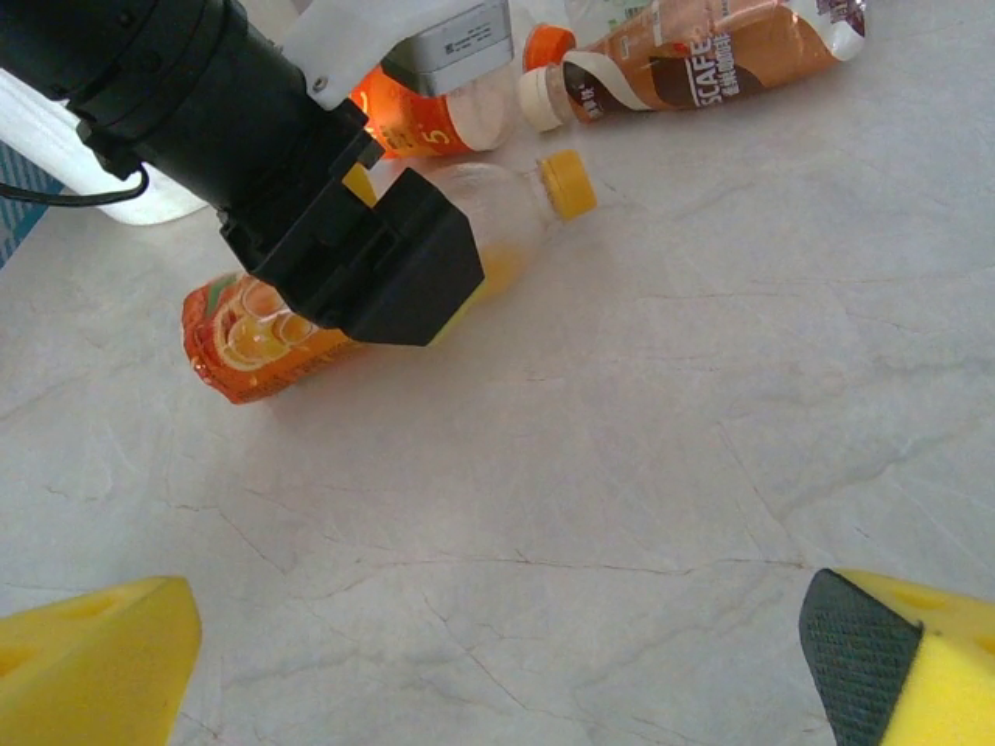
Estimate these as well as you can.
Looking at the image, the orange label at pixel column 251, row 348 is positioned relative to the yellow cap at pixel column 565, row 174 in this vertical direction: down.
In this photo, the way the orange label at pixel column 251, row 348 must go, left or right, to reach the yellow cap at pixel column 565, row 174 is right.
